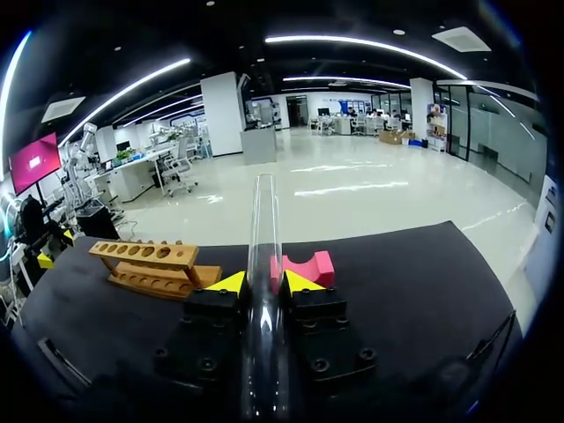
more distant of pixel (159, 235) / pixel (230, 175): pixel (230, 175)
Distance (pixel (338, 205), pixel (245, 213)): 3.4 feet
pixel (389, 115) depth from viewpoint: 16.3 feet
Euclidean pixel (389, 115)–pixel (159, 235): 23.4 feet
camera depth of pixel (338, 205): 6.5 feet
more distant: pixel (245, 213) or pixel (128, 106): pixel (128, 106)
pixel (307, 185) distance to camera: 8.4 feet
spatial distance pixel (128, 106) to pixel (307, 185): 18.9 feet
